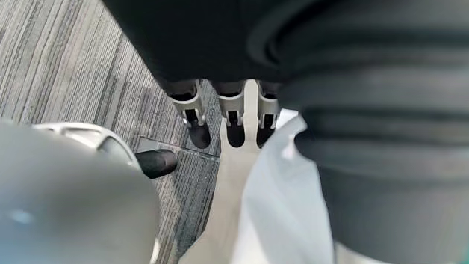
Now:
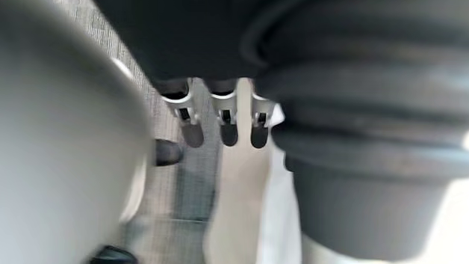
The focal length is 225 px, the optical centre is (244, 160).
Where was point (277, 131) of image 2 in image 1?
on the gripper
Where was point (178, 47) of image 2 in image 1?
on the gripper
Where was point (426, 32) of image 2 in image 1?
on the gripper
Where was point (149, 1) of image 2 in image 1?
on the gripper
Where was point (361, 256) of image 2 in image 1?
on the gripper
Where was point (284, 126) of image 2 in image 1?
on the gripper
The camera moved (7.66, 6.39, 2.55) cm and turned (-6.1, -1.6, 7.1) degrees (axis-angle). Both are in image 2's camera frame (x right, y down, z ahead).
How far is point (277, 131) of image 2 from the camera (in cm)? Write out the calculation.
Match in image 1: it moves with the camera, so can't triangulate
Depth by eye ~ 7.4 cm
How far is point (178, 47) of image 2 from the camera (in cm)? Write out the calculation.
Match in image 1: it moves with the camera, so can't triangulate
Depth by eye ~ 7.0 cm
